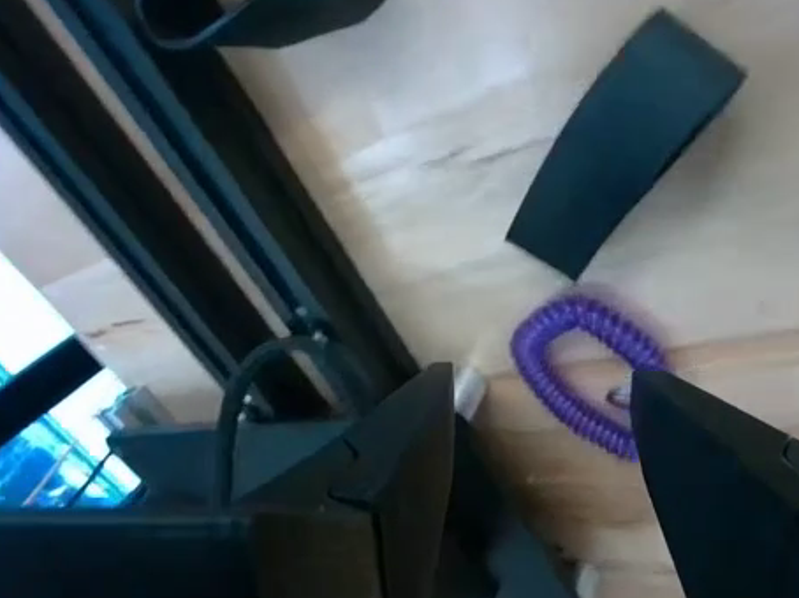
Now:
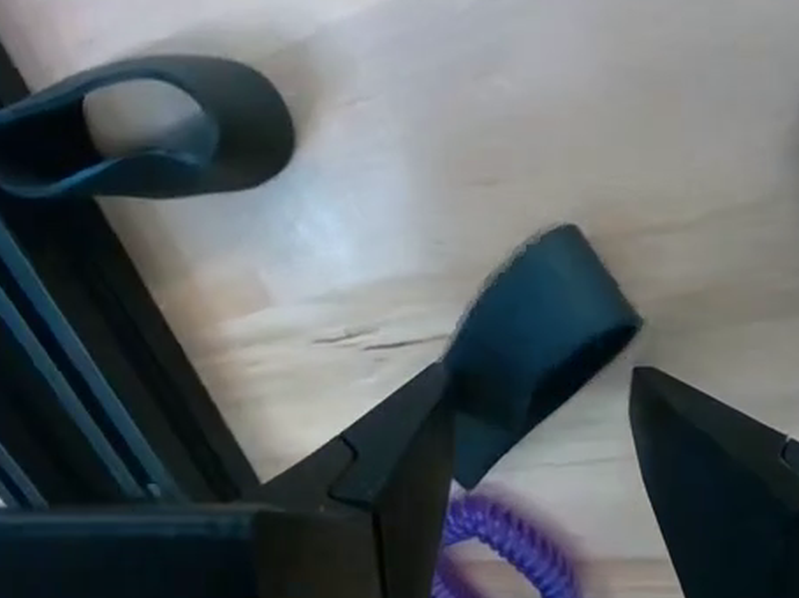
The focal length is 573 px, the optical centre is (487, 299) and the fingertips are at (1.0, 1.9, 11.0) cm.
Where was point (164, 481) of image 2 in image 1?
[310, 303]
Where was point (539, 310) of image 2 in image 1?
[639, 99]
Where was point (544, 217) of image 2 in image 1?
[640, 5]
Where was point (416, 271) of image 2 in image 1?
[514, 81]
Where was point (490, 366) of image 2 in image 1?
[588, 165]
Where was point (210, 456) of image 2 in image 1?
[344, 286]
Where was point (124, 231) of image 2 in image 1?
[251, 86]
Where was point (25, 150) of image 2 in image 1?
[172, 5]
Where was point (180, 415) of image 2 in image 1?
[315, 249]
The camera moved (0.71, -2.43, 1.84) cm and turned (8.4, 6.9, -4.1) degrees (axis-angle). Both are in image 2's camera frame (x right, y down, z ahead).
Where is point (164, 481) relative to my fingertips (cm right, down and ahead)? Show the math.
Same point in image 1: (310, 303)
Lens distortion: small
Corrected for the turn = (310, 303) rotated by (-8.4, -6.9, 4.1) degrees = (226, 374)
Shift in y = 374 - 481 = -107 px
Pixels from centre = 374 - 299 = 75 px
Depth = (focal length × move down - pixels from centre × move ahead) / shift = (573 × (-2.43) - 75 × 1.84) / (-107) = (-1392.39 - 138) / (-107) = -1530.39 / (-107) = 14.3 cm
Right of the camera ≈ -8.2 cm
Down from the camera ≈ 4.6 cm
From the fingertips = (right, down, depth) - fingertips = (-8.2, 4.6, 14.3) - (1.0, 1.9, 11.0) = (-9.2, 2.7, 3.3) cm
Between the fingers? no
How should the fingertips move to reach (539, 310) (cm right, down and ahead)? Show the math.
Same point in image 1: (639, 99)
Lens distortion: small
Corrected for the turn = (639, 99) rotated by (-8.4, -6.9, 4.1) degrees = (573, 201)
Shift in y = 201 - 310 = -109 px
Pixels from centre = 201 - 299 = -98 px
Depth = (focal length × move down - pixels from centre × move ahead) / shift = (573 × (-2.43) - (-98) × 1.84) / (-109) = (-1392.39 - (-180.32)) / (-109) = -1212.07 / (-109) = 11.1 cm
Right of the camera = (x - centre x) × depth / focal length = (539 - 487) × 11.1 / 573 = 1.0 cm
Down from the camera = (y - centre y) × depth / focal length = (310 - 299) × 11.1 / 573 = 0.2 cm
From the fingertips = (right, down, depth) - fingertips = (1.0, 0.2, 11.1) - (1.0, 1.9, 11.0) = (0.0, -1.7, 0.1) cm
Between the fingers? maybe
